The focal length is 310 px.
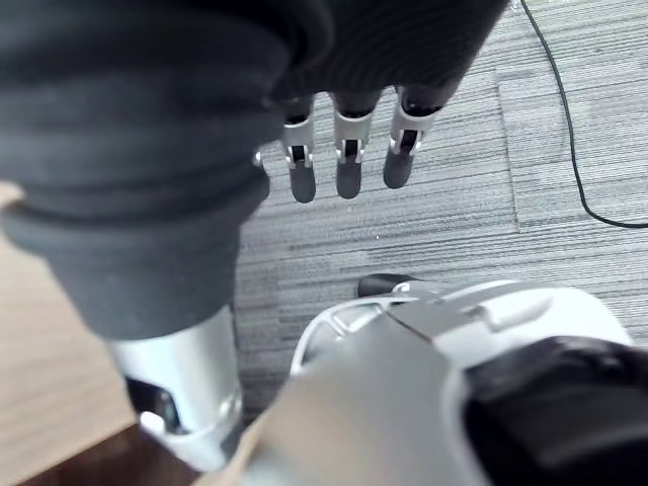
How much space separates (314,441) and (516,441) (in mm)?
73

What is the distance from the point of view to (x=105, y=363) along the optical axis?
357mm

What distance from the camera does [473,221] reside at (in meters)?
0.568

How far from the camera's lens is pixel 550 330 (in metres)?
0.172

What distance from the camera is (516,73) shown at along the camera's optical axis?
0.575 metres

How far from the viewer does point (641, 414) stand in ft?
0.362

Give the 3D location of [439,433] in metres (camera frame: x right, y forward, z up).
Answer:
(0.045, 0.110, -0.065)

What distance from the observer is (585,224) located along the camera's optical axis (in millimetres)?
527

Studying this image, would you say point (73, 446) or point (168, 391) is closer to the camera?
point (168, 391)

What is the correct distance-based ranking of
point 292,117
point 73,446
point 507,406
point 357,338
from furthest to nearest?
point 73,446
point 357,338
point 292,117
point 507,406

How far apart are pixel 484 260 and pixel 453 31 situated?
56.9 centimetres

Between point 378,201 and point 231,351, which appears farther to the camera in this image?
point 378,201

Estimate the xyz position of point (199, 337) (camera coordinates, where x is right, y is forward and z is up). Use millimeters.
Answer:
(-25, 68, -19)

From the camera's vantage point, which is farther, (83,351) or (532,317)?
(83,351)

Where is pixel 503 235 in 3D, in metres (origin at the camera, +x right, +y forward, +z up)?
(0.338, 0.554, 0.032)

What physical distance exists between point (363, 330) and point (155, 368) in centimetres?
14.6

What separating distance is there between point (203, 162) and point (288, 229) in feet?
1.961

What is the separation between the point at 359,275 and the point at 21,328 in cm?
48.2

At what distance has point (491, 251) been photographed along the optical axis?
557 millimetres

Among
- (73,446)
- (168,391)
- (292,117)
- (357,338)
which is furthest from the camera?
(73,446)

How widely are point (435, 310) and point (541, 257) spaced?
1.639 ft

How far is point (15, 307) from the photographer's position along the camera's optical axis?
0.910 feet

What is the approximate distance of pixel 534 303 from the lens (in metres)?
0.185
